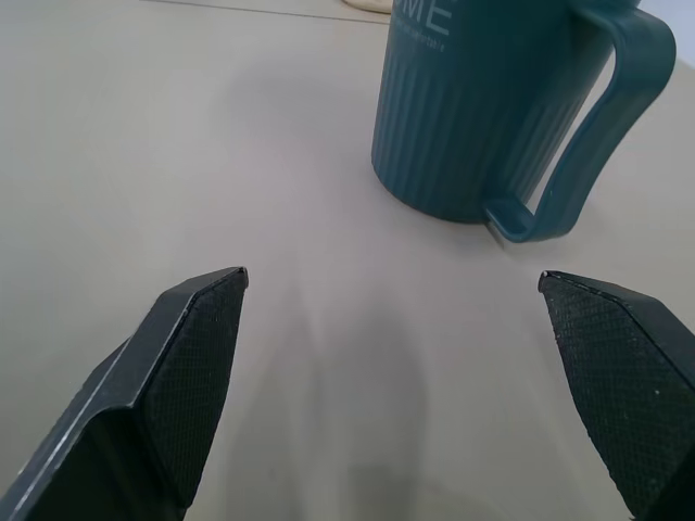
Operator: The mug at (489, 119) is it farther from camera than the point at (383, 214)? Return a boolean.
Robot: False
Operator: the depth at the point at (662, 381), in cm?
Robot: 6.2 centimetres from the camera.
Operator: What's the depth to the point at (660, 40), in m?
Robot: The camera is 0.119 metres from the point at (660, 40).
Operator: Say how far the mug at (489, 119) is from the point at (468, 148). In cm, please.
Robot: Straight line: 1.3 centimetres.
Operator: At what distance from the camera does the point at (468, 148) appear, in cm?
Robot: I'd estimate 16.1 centimetres.
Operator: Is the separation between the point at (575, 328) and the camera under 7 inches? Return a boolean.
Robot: True
